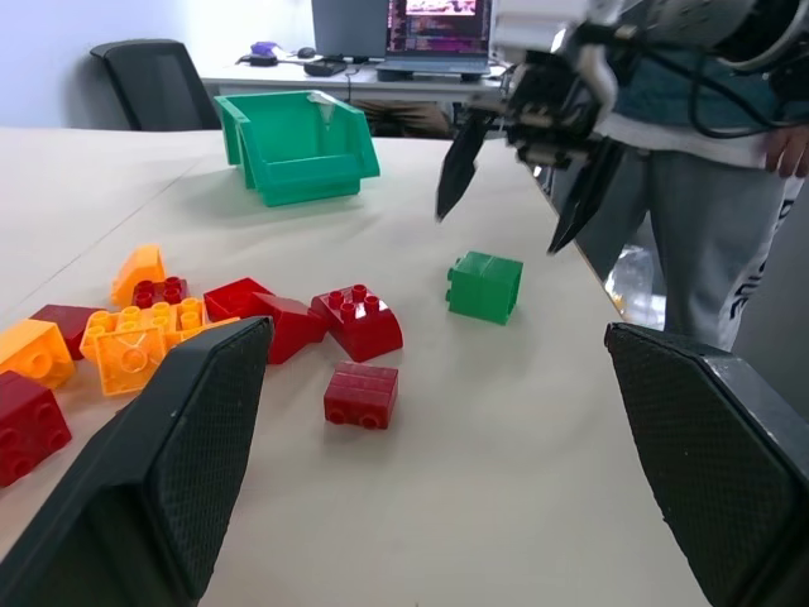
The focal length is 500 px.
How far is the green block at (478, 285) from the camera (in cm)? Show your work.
True size ~ 4.4 cm
Endpoints: (448, 279), (517, 294)
Size in the image = sqrt((517 - 448)**2 + (294 - 279)**2) = 71 px
Distance = focal length * true size / size in the image = 500 * 4.4 / 71 = 31.0 cm
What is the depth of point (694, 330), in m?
0.88
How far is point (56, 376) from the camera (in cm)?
24.9
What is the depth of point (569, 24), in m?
0.25
